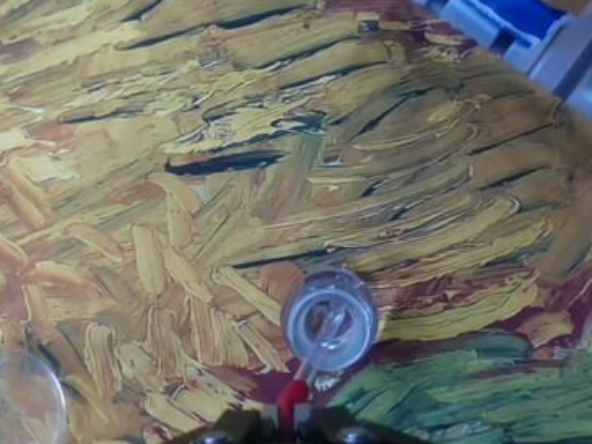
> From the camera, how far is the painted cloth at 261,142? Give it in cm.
39.0 cm
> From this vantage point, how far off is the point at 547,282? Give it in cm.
38.1 cm
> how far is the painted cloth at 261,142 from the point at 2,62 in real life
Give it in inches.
5.8 in
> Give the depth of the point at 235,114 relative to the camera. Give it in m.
0.390 m
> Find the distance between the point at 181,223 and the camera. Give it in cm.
39.4 cm
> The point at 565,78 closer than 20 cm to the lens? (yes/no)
No
